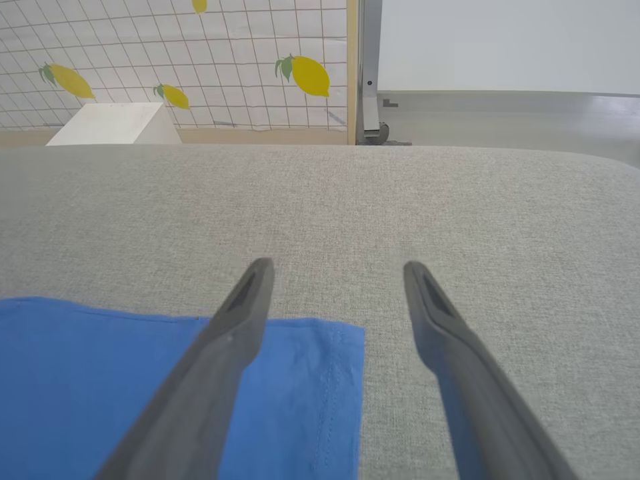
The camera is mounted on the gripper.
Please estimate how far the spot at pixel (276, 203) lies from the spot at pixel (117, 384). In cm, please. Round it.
16 centimetres

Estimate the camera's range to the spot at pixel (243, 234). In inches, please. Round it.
10 inches

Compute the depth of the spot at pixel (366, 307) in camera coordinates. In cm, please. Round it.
20 centimetres

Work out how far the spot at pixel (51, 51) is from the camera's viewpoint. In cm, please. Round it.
74 centimetres

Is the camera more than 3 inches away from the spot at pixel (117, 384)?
yes

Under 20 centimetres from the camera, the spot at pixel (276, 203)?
no

